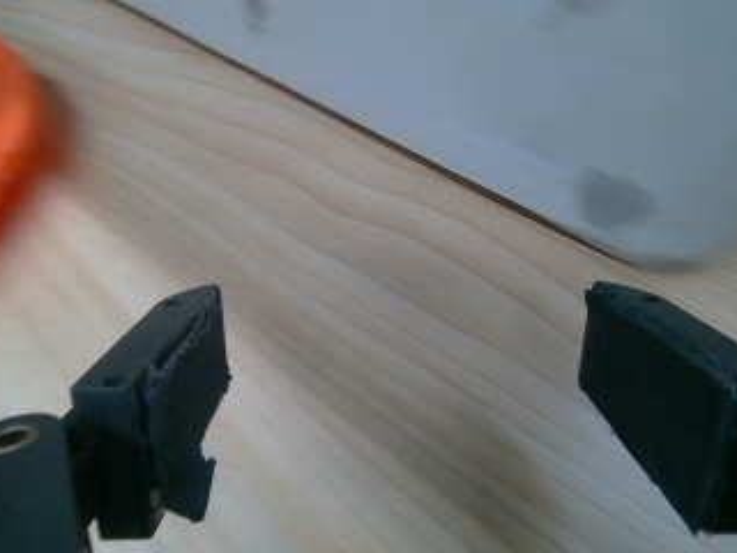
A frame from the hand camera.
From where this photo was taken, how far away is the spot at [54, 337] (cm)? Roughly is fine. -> 15
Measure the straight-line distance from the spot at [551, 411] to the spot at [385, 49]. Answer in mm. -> 107
